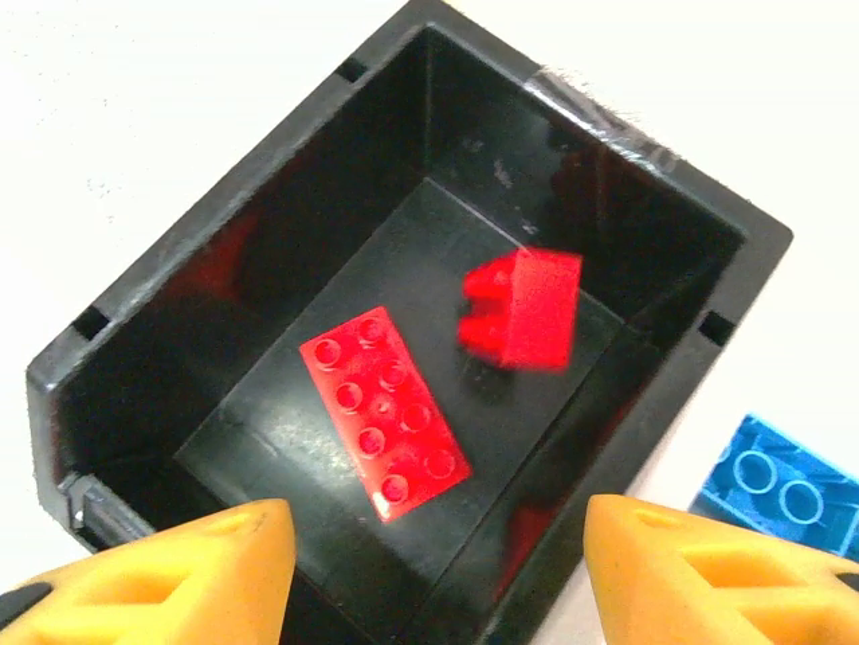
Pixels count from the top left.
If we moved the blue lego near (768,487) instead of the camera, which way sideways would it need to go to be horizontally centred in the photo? Left.
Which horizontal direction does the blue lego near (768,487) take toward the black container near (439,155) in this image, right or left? Left.
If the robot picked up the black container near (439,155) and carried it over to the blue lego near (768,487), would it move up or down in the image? Down.
